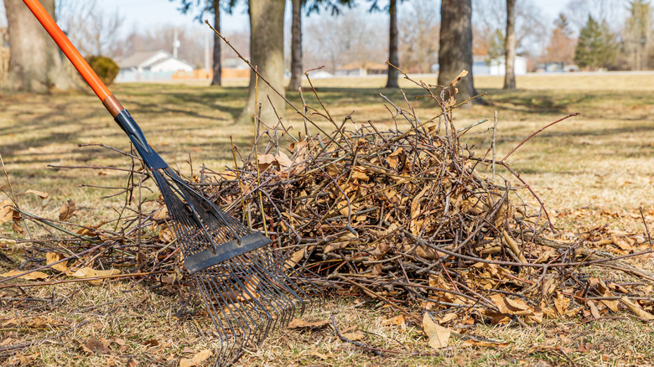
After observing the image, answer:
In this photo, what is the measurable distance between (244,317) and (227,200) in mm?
856

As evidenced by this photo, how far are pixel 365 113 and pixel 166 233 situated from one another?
32.7 ft

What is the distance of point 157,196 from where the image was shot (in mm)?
4797

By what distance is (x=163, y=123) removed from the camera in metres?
11.3

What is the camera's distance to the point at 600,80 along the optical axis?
2680 centimetres

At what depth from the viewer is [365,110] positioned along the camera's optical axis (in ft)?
42.2

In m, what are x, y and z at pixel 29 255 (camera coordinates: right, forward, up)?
(-1.70, 2.96, -0.42)

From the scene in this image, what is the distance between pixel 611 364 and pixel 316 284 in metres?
1.23

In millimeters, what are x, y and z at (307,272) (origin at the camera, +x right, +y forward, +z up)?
(-97, 2539, -438)

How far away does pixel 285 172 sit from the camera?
263 cm

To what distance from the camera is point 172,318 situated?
2238mm

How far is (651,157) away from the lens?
22.1ft

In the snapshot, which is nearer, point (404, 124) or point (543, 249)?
point (543, 249)

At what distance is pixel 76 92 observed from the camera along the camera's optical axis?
14.5 metres

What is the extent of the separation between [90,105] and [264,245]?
12.5 metres

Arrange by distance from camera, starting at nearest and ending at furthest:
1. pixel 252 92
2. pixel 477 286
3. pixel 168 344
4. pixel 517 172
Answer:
pixel 168 344 → pixel 477 286 → pixel 517 172 → pixel 252 92

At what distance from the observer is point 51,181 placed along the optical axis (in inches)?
214

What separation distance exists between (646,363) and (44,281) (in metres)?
2.52

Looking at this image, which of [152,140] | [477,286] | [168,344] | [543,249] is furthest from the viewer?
[152,140]

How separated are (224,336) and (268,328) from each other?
197 mm

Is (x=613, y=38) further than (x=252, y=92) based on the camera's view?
Yes

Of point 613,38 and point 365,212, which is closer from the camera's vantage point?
point 365,212

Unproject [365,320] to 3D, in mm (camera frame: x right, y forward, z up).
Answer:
(163, 2213, -586)
